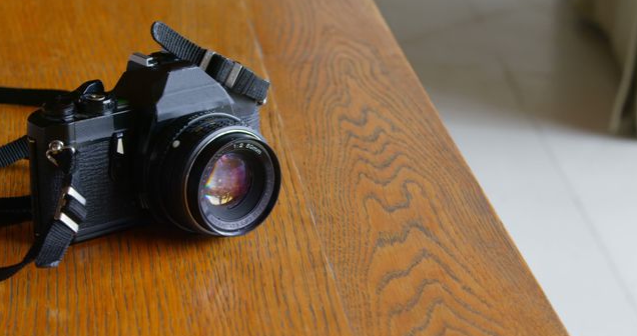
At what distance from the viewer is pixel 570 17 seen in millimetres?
2174

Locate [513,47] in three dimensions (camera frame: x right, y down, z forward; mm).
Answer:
(385, -239, 2035)

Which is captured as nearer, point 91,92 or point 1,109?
point 91,92

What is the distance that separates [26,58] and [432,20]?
1316 millimetres

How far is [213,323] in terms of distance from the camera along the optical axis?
60 centimetres

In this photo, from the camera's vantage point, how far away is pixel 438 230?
2.23 ft

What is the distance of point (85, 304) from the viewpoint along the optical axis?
617mm

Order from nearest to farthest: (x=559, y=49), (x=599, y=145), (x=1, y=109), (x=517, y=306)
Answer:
(x=517, y=306) < (x=1, y=109) < (x=599, y=145) < (x=559, y=49)

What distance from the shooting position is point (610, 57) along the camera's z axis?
1.97m

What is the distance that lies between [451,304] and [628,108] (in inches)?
49.3

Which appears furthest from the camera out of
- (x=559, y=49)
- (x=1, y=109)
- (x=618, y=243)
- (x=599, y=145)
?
(x=559, y=49)

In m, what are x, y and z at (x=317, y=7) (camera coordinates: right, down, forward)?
(0.00, -0.16, 1.07)

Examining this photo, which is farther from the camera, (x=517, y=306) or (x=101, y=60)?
(x=101, y=60)

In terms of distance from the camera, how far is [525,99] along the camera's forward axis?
5.97 feet

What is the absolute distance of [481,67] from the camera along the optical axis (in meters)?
1.95

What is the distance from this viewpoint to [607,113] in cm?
177

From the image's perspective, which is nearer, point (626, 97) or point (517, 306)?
point (517, 306)

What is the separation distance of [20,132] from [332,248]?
0.30 m

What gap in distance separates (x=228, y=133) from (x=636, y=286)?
831 millimetres

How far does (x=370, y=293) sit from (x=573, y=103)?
1.27 m

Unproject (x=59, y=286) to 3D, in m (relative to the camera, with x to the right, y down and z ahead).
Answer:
(-0.16, 0.07, 0.63)

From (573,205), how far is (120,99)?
0.97m

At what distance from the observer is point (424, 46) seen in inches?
80.3
